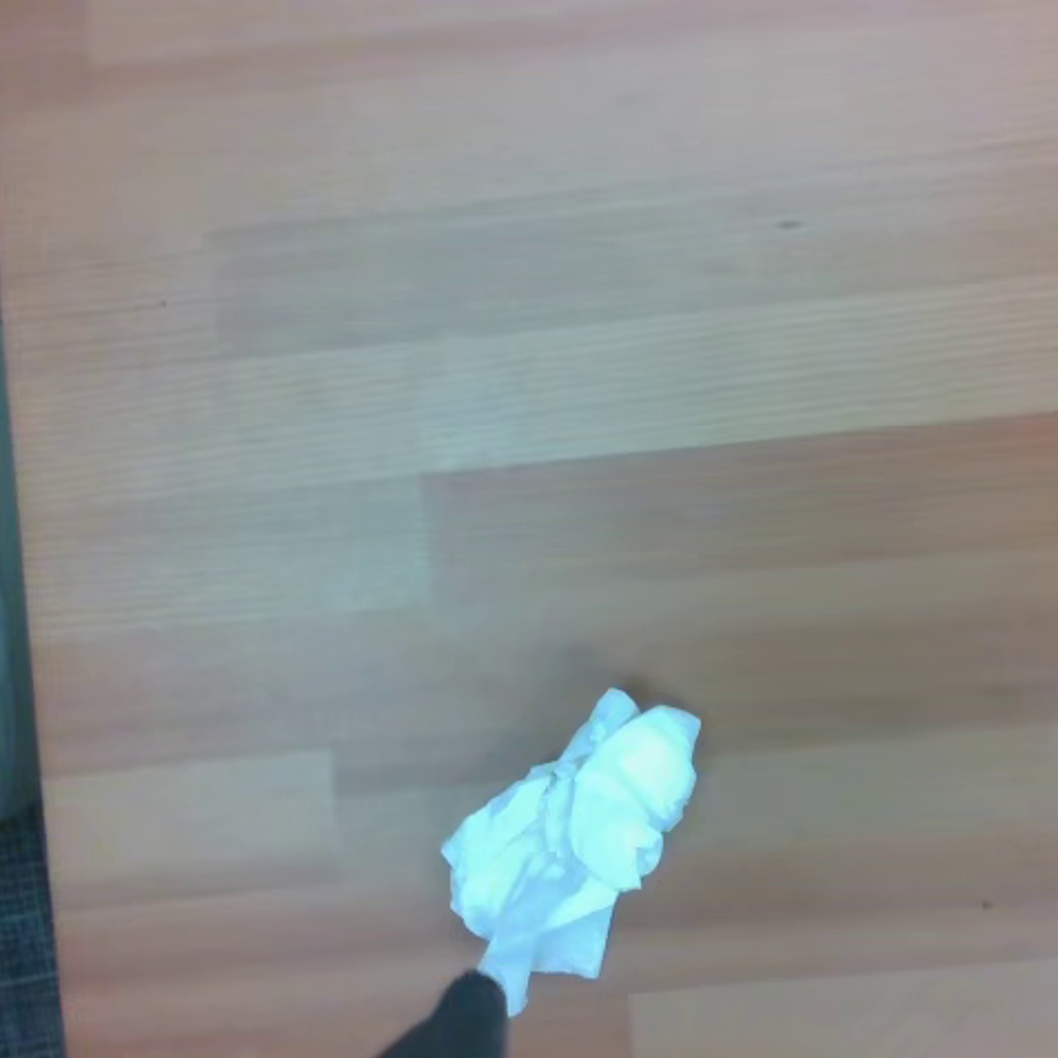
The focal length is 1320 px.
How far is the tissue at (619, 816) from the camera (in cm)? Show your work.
Physical size: about 8.1 cm
Edge pixels: (483, 940), (696, 748)
Size in pixels = sqrt((696 - 483)^2 + (940 - 748)^2) = 287 px
Depth = focal length * physical size / size in pixels = 1320 * 8.1 / 287 = 37.3 cm
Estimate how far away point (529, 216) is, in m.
0.391
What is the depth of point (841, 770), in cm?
39.3
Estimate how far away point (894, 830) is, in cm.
39.3
